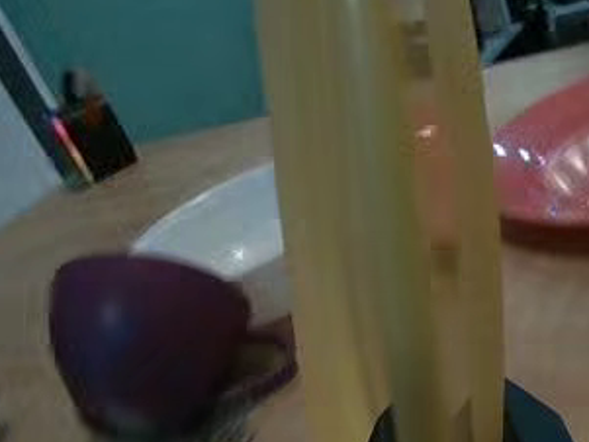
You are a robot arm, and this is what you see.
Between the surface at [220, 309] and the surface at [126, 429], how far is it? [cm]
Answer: Around 6.7 cm.
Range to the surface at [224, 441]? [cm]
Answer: 31.7 cm from the camera.
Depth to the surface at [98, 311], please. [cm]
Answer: 35.8 cm, roughly.
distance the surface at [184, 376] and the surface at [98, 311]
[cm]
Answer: Roughly 4.6 cm.
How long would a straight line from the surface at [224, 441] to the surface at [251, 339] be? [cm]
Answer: Looks like 7.6 cm.
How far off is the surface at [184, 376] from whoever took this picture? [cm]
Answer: The surface at [184, 376] sits about 35.8 cm away.
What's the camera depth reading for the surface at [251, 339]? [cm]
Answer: That's 38.5 cm.
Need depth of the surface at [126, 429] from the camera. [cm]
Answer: 35.8 cm.
